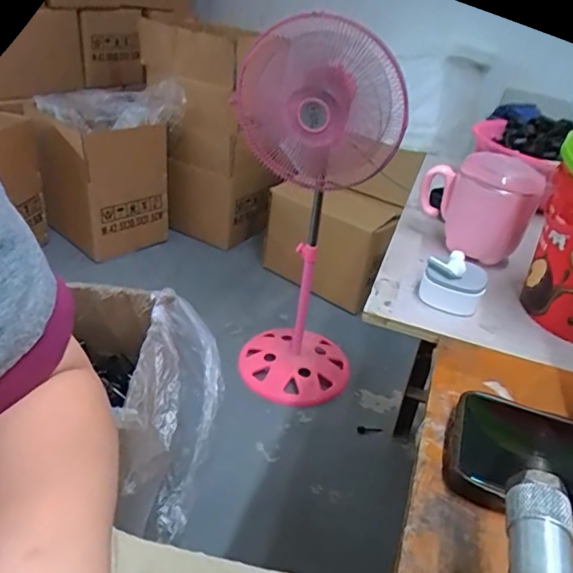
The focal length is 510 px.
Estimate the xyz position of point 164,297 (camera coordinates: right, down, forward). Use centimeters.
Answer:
(-20.5, 1.8, 86.2)

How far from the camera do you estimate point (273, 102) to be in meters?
1.017

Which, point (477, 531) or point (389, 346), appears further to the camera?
point (389, 346)

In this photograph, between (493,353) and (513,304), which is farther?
(513,304)

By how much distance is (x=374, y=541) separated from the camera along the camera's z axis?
101.0cm

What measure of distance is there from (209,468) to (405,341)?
2.039 feet

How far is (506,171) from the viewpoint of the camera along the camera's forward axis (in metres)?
0.468

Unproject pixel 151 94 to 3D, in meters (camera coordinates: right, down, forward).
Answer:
(-0.469, -0.668, 1.778)

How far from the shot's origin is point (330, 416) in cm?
126.0

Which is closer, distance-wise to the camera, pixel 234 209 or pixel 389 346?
pixel 389 346

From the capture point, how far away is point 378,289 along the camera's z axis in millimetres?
453

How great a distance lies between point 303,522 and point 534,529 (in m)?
0.991

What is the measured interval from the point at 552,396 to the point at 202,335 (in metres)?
0.640

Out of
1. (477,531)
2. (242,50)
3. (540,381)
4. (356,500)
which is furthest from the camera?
(242,50)

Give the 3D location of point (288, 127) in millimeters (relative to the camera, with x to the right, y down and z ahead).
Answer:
(5, -319, 1025)

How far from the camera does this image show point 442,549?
25.7 centimetres

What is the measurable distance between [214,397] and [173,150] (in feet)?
4.083

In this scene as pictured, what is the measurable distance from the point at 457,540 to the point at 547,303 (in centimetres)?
24.1

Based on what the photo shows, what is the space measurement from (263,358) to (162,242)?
0.748m

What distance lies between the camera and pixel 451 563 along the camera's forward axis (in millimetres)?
250

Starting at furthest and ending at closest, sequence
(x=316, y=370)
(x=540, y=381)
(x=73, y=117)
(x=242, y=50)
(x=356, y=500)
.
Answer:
(x=73, y=117) > (x=242, y=50) > (x=316, y=370) > (x=356, y=500) > (x=540, y=381)

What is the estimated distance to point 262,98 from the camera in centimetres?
103.0

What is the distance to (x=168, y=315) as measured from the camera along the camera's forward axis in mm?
842
